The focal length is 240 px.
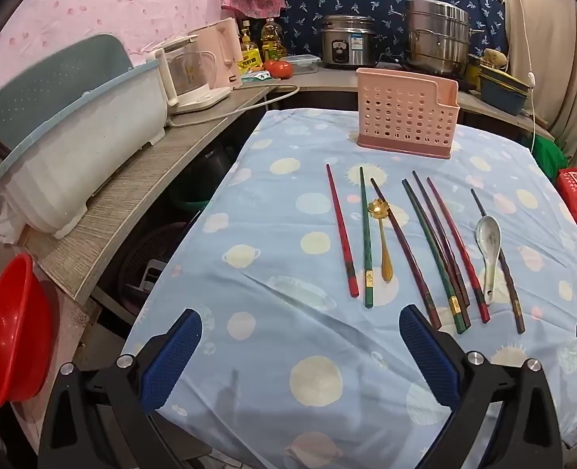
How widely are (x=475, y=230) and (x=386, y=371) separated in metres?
0.22

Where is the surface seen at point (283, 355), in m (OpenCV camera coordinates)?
(-0.005, 0.109, 0.200)

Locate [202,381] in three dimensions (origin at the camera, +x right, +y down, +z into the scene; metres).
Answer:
(-0.082, 0.138, 0.188)

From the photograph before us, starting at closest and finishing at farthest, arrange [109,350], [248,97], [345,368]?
1. [345,368]
2. [109,350]
3. [248,97]

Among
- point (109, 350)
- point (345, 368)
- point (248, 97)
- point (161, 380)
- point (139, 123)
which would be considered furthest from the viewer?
point (248, 97)

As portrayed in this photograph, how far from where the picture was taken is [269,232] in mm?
306

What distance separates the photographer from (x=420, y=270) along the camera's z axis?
0.23 metres

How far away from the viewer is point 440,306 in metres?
0.20

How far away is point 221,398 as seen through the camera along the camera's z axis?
17.6 centimetres

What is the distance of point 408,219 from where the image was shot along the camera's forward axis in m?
0.29

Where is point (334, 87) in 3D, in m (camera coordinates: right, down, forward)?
(0.141, -0.468, 0.659)

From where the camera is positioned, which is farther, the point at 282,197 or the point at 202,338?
the point at 282,197

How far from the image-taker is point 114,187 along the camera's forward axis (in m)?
0.35

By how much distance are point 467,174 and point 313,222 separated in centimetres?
29.6

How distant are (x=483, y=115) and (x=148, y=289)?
1.22m

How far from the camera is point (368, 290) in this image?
227 millimetres

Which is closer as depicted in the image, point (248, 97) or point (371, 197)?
point (371, 197)

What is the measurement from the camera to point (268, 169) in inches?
16.13

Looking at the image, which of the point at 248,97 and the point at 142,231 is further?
the point at 142,231

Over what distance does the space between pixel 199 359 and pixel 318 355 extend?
0.378 feet

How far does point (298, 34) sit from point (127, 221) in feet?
4.32

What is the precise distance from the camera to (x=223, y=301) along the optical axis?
248 millimetres

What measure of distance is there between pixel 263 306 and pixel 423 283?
168 millimetres
